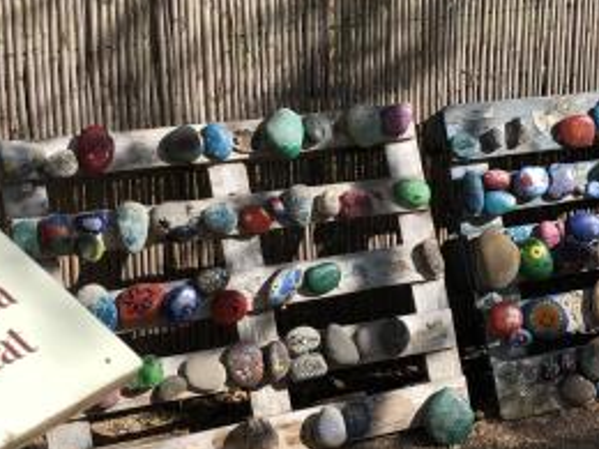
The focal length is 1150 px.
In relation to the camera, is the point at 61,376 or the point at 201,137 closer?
the point at 61,376

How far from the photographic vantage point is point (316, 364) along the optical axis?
343 cm

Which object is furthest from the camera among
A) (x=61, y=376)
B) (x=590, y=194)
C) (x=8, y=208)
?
(x=590, y=194)

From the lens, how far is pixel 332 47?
361 centimetres

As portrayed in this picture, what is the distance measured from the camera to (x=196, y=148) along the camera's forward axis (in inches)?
132

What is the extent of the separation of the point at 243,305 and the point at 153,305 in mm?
257

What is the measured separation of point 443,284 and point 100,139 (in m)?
1.14

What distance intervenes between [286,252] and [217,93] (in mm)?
577

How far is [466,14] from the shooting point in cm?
375

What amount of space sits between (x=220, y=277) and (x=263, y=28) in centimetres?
77

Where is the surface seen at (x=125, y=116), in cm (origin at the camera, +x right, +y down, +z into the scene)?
(-51, -32, 342)

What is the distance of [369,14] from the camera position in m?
3.63

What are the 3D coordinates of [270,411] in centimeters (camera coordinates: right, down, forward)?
(-8, 55, 338)

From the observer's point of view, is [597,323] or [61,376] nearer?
[61,376]

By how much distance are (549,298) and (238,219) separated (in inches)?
42.0

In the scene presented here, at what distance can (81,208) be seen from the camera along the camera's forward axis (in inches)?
136

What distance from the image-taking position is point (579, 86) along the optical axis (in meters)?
3.98

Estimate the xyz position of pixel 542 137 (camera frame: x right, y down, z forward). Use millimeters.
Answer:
(807, -291, 3782)

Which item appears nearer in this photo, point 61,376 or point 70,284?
point 61,376

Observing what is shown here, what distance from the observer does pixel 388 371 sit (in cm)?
392

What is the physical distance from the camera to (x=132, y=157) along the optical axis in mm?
3345

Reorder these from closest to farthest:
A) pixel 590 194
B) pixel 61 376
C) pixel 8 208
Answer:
pixel 61 376 → pixel 8 208 → pixel 590 194

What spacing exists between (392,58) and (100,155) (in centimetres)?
102
